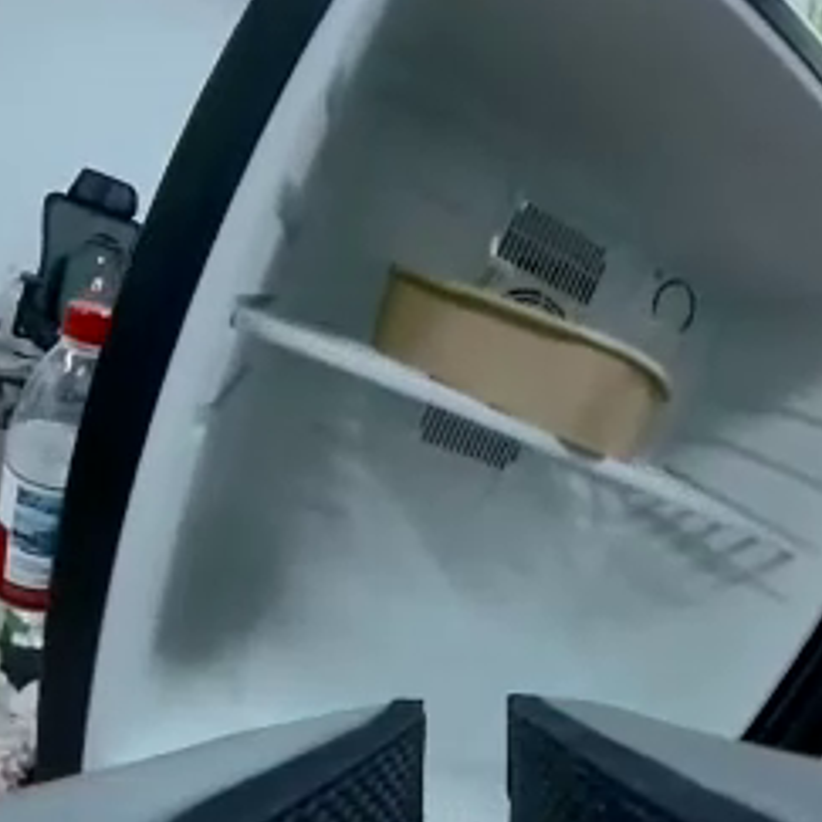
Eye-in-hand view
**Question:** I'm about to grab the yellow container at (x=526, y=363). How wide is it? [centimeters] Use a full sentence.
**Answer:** The real width of the yellow container at (x=526, y=363) is roughly 4.9 centimeters.

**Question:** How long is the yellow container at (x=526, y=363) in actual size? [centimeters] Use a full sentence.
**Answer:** The length of the yellow container at (x=526, y=363) is about 15.2 centimeters.

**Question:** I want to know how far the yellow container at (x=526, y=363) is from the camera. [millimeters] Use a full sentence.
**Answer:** Seen from the camera, the yellow container at (x=526, y=363) lies at a depth of 225 millimeters.

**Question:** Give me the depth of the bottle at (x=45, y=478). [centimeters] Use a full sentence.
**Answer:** The distance from the camera to the bottle at (x=45, y=478) is 24.2 centimeters.

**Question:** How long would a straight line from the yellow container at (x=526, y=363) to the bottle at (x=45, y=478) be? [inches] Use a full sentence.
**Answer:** The segment joining the yellow container at (x=526, y=363) and the bottle at (x=45, y=478) has a length of 10.8 inches.

